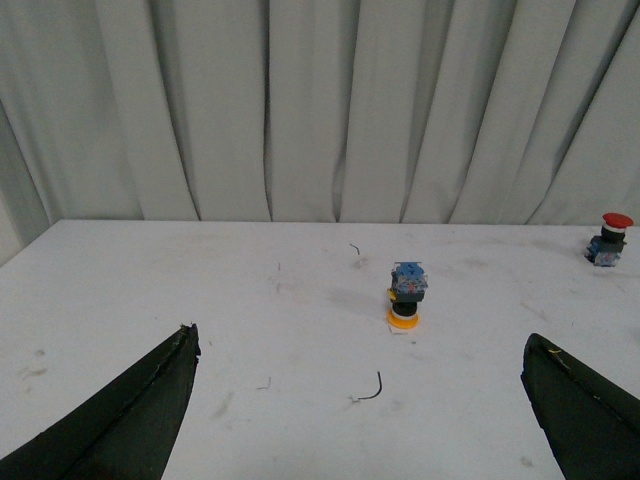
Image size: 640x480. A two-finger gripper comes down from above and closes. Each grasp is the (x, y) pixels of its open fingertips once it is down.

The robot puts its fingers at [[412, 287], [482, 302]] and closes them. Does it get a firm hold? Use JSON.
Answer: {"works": false, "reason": "finger_hits_object"}

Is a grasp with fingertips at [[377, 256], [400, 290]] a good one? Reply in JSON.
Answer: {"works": false, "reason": "finger_hits_object"}

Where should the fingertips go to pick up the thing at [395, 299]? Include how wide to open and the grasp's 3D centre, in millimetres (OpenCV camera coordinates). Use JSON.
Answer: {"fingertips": [[373, 283], [440, 301]], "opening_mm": 79, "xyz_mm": [99, 54, 460]}

